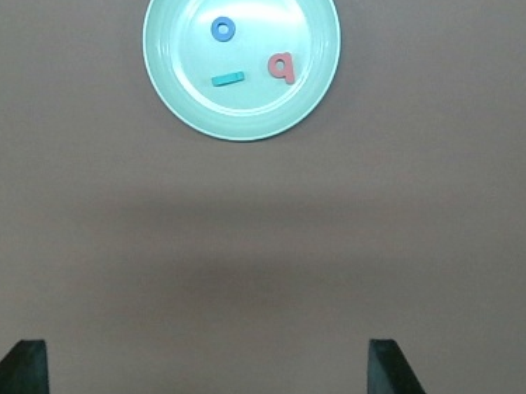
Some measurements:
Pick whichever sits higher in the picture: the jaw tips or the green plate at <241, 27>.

In the picture, the green plate at <241, 27> appears higher than the jaw tips.

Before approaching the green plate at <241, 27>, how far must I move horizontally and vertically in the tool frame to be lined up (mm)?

Move 7 mm right and 150 mm up.

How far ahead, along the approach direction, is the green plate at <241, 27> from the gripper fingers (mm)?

The green plate at <241, 27> is 410 mm ahead.

